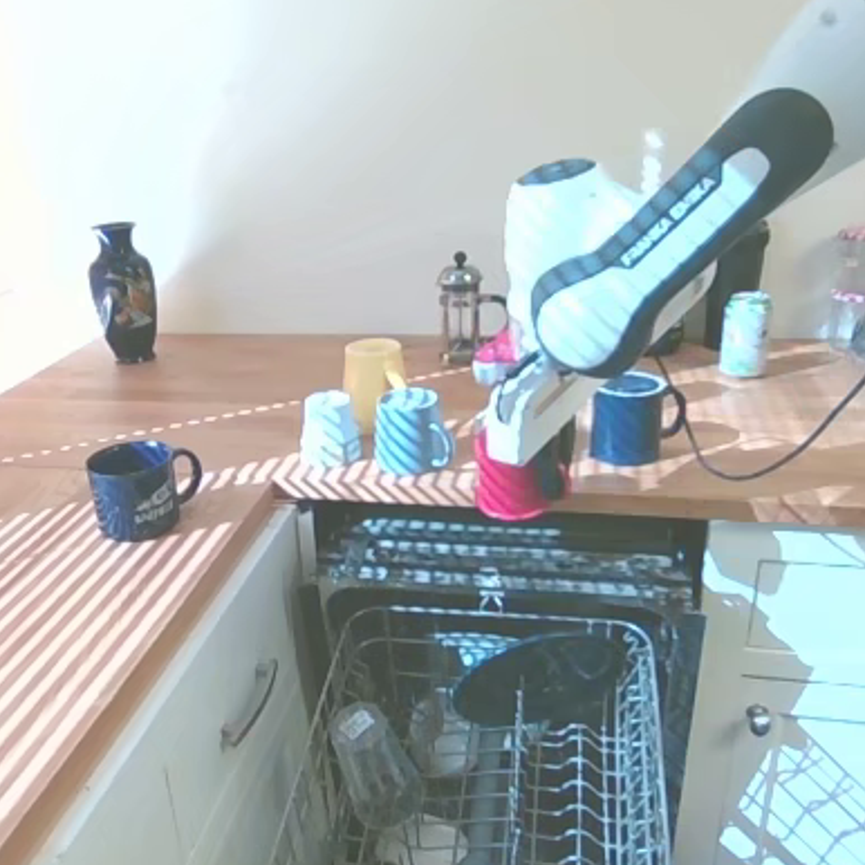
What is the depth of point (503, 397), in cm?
80.7
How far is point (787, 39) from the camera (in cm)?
55.9
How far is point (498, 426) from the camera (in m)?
0.827
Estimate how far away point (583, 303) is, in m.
0.664
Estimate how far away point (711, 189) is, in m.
0.581
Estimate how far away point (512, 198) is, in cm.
77.4
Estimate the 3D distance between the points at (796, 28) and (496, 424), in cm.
38.7
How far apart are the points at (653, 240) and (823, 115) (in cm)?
12.2
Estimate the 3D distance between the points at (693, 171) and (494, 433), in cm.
31.2
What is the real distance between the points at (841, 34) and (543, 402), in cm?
38.7
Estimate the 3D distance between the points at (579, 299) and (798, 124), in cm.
18.0
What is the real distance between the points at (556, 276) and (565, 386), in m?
0.210
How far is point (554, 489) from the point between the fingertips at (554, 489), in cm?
1.5
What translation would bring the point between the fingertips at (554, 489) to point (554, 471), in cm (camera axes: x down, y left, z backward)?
-2.0, 0.9, 3.5
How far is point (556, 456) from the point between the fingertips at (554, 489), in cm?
6.0
